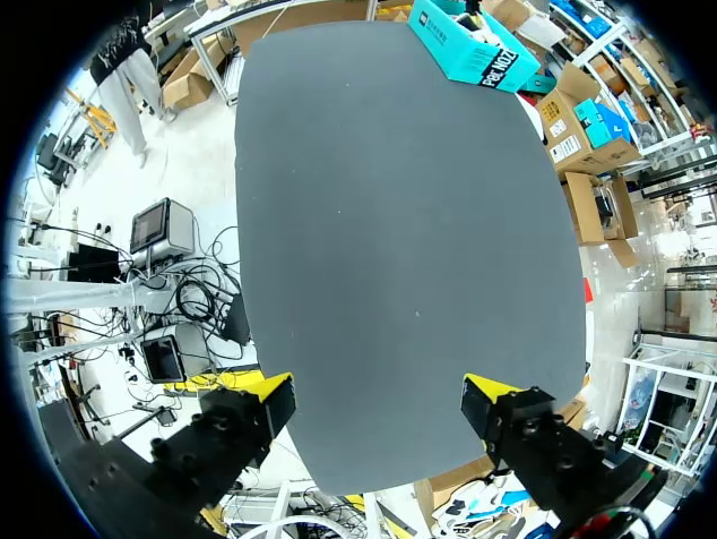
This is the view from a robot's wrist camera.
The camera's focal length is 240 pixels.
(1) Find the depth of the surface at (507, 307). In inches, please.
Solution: Roughly 14.0 in from the viewpoint.
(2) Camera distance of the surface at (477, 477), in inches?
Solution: The camera is 21.3 in from the surface at (477, 477).
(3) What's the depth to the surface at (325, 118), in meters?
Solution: 0.373 m, roughly.
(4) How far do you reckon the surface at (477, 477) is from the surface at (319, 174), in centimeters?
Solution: Roughly 105.8 cm in a straight line.
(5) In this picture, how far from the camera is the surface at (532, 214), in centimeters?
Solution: 37.8 cm.
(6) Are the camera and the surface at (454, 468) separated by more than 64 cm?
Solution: No
